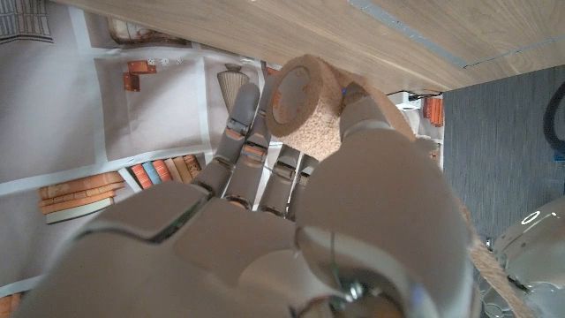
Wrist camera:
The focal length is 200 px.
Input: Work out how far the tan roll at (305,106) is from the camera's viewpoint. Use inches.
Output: 4.2 inches
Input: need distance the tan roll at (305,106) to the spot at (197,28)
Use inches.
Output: 16.0 inches
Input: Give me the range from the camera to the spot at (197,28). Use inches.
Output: 15.5 inches
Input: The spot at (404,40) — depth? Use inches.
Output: 16.9 inches
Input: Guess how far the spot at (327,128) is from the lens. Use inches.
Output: 4.3 inches
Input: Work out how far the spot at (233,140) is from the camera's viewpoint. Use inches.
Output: 4.6 inches
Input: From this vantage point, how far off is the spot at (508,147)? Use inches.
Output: 55.9 inches
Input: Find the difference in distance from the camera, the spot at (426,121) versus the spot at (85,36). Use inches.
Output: 22.6 inches
